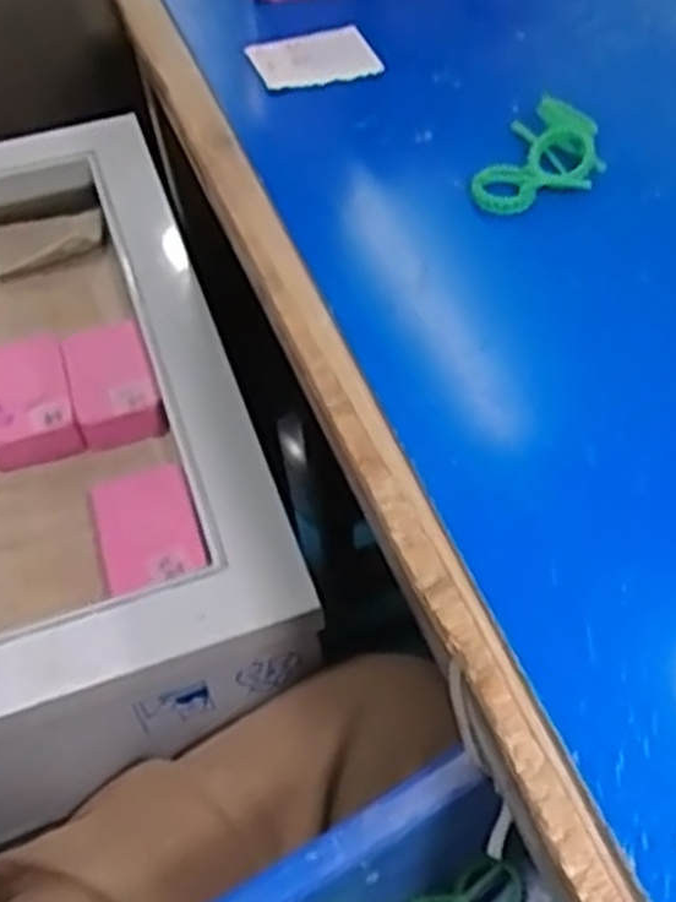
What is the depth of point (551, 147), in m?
0.342
